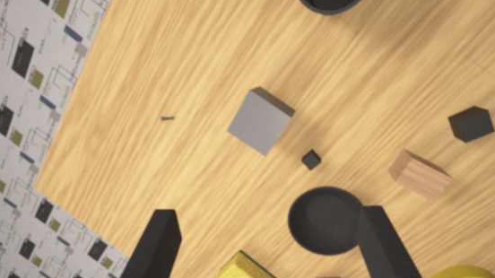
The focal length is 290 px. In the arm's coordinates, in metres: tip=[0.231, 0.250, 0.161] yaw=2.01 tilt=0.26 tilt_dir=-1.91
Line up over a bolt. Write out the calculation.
Bolt: at (166, 118)
Where the gripper would land: (305, 119)
Offset right in the image: about -0.186 m
Offset up in the image: about -0.001 m
Image right, in the arm's axes = (cos(yaw), sin(yaw)) = (cos(2.01), sin(2.01)) = (-0.425, 0.905)
Image up, in the arm's axes = (-sin(yaw), cos(yaw)) = (-0.905, -0.425)
Move = offset right * image right + offset up * image up = -0.186 * (-0.425, 0.905) + (-0.001) * (-0.905, -0.425) = (0.080, -0.168) m
Goal = tip + move = (0.231, 0.250) + (0.080, -0.168) = (0.311, 0.082) m
Distance to move = sqrt(0.080^2 + (-0.168)^2) = 0.186 m
Lined up already (within 0.02 m)? 0.186 >= 0.02, so no
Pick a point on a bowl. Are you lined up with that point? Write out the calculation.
Bowl: at (325, 221)
Where the gripper would land: (305, 119)
Offset right in the image: about 0.033 m
Offset up in the image: about -0.138 m
Image right, in the arm's axes = (cos(yaw), sin(yaw)) = (cos(2.01), sin(2.01)) = (-0.425, 0.905)
Image up, in the arm's axes = (-sin(yaw), cos(yaw)) = (-0.905, -0.425)
Move = offset right * image right + offset up * image up = 0.033 * (-0.425, 0.905) + (-0.138) * (-0.905, -0.425) = (0.111, 0.089) m
Goal = tip + move = (0.231, 0.250) + (0.111, 0.089) = (0.342, 0.339) m
Distance to move = sqrt(0.111^2 + 0.089^2) = 0.142 m
Lined up (within 0.02 m)? 0.142 >= 0.02, so no
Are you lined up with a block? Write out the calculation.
Block: at (311, 160)
Where the gripper would land: (305, 119)
Offset right in the image: about 0.011 m
Offset up in the image: about -0.046 m
Image right, in the arm's axes = (cos(yaw), sin(yaw)) = (cos(2.01), sin(2.01)) = (-0.425, 0.905)
Image up, in the arm's axes = (-sin(yaw), cos(yaw)) = (-0.905, -0.425)
Move = offset right * image right + offset up * image up = 0.011 * (-0.425, 0.905) + (-0.046) * (-0.905, -0.425) = (0.037, 0.030) m
Goal = tip + move = (0.231, 0.250) + (0.037, 0.030) = (0.268, 0.280) m
Distance to move = sqrt(0.037^2 + 0.030^2) = 0.048 m
Lined up (within 0.02 m)? 0.048 >= 0.02, so no
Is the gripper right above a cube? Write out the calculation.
Cube: at (260, 120)
Where the gripper would land: (305, 119)
Offset right in the image: about -0.046 m
Offset up in the image: about 0.008 m
Image right, in the arm's axes = (cos(yaw), sin(yaw)) = (cos(2.01), sin(2.01)) = (-0.425, 0.905)
Image up, in the arm's axes = (-sin(yaw), cos(yaw)) = (-0.905, -0.425)
Move = offset right * image right + offset up * image up = -0.046 * (-0.425, 0.905) + 0.008 * (-0.905, -0.425) = (0.012, -0.045) m
Goal = tip + move = (0.231, 0.250) + (0.012, -0.045) = (0.243, 0.205) m
Distance to move = sqrt(0.012^2 + (-0.045)^2) = 0.047 m
Lined up (within 0.02 m)? 0.047 >= 0.02, so no
